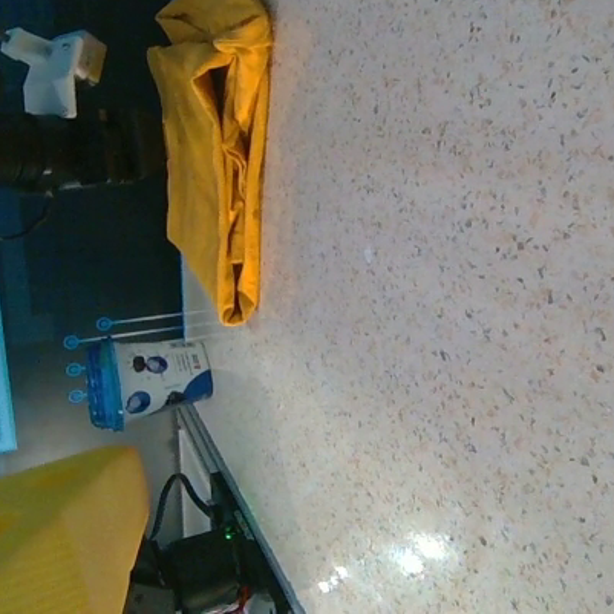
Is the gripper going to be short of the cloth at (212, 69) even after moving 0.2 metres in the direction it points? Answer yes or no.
Yes
